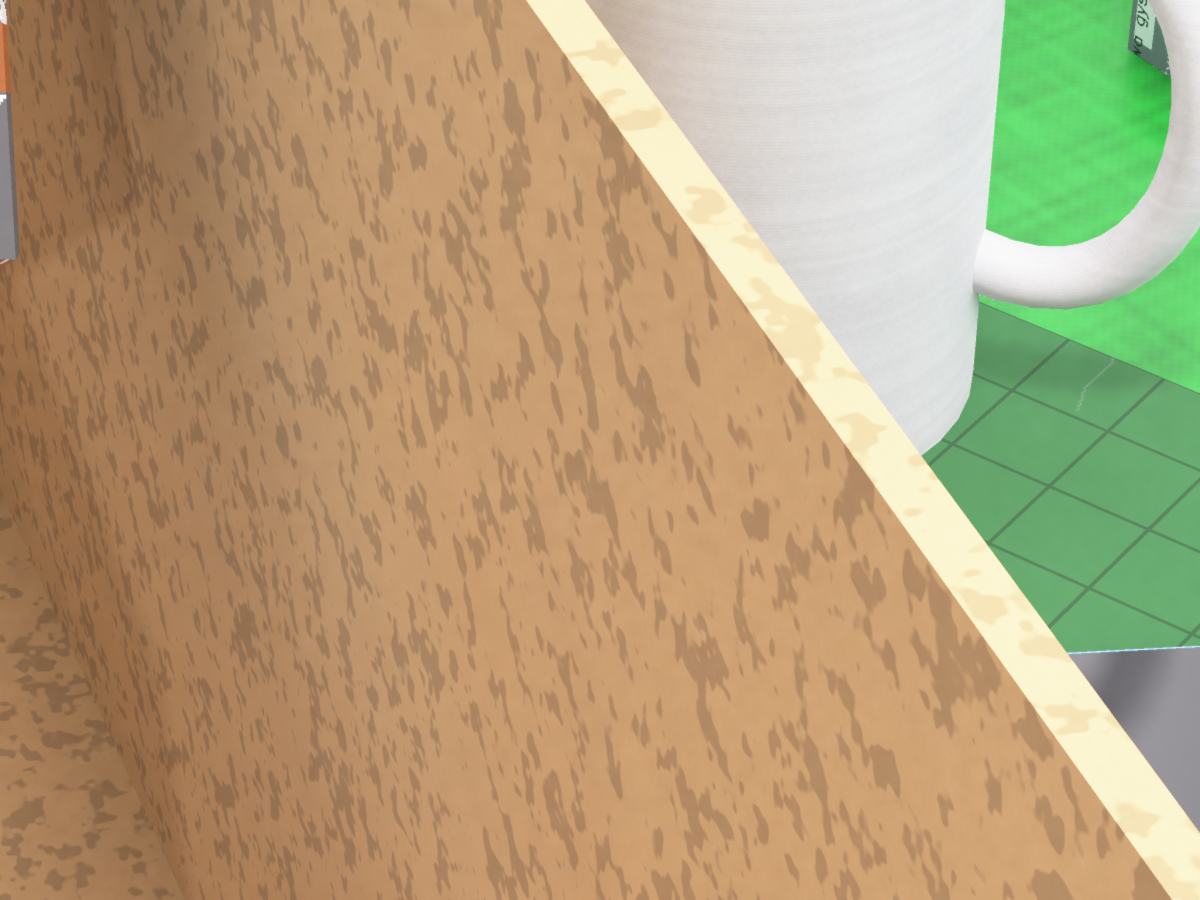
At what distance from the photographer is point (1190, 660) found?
60.8cm

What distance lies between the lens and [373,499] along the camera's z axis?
0.428 metres

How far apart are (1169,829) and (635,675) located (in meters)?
0.096

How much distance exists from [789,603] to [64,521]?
0.296 meters

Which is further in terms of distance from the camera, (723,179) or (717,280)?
(723,179)

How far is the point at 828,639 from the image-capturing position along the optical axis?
0.310 metres

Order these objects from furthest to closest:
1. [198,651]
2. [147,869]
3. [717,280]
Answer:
[147,869] → [198,651] → [717,280]

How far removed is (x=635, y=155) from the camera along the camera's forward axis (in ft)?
1.074

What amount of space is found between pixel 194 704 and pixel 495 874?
13.0cm

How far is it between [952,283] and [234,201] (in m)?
0.209

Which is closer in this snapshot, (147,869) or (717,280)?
(717,280)

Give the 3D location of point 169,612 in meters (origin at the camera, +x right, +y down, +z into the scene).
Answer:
(-0.056, 0.021, 0.540)

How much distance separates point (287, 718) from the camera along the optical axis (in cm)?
48.7

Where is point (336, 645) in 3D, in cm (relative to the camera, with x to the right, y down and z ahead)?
(-2.9, 2.1, 45.7)

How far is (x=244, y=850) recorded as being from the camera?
52.7 centimetres

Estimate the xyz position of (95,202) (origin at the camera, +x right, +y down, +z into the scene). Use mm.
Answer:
(-64, -31, 529)

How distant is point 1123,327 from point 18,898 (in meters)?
0.219

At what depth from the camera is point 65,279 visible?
55.8cm

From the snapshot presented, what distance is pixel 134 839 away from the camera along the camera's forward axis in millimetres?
582

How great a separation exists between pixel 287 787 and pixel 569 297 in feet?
0.516

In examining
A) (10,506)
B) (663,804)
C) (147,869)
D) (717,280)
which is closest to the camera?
(717,280)

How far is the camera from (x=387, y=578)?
0.429 meters

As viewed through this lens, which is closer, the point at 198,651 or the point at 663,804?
the point at 663,804
